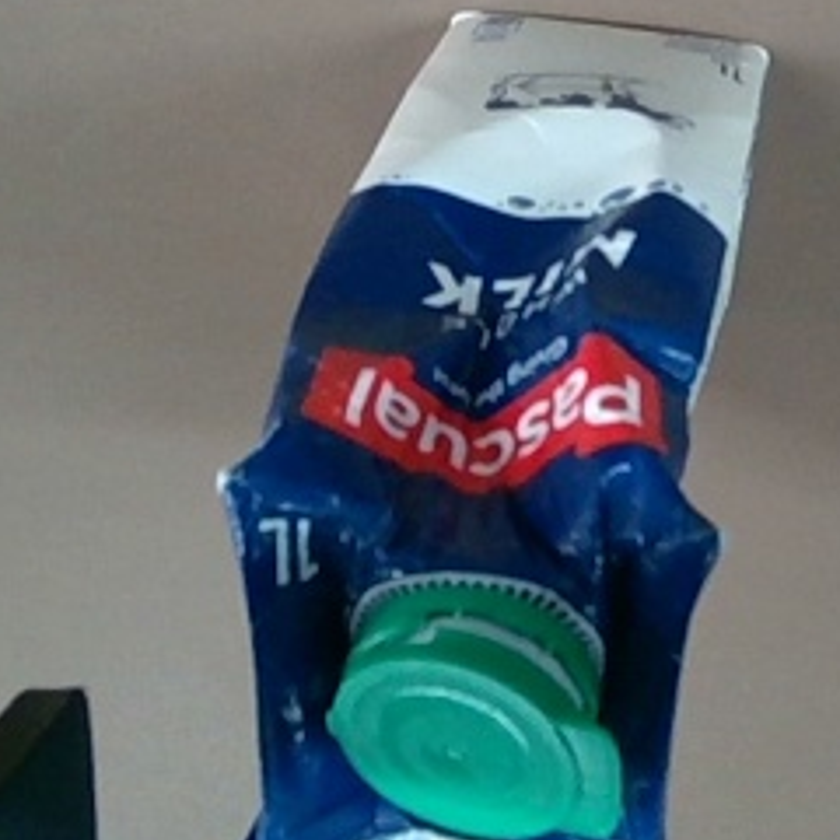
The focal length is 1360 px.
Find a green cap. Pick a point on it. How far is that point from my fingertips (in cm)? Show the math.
Where the fingertips would meet: at (503, 733), depth ≈ 16.4 cm
Green cap: at (463, 715), depth ≈ 14.9 cm
Forward = object depth − fingertip depth = 14.9 − 16.4 = -1.5 cm
Right of the fingertips ≈ -0.3 cm
Down from the fingertips ≈ -0.7 cm
Total distance = √(forward² + right² + down²) = √((-1.5)² + (-0.3)² + (-0.7)²) = 1.7 cm
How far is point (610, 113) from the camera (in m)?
0.239
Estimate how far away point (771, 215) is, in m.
0.331
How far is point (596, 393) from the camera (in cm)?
16.5
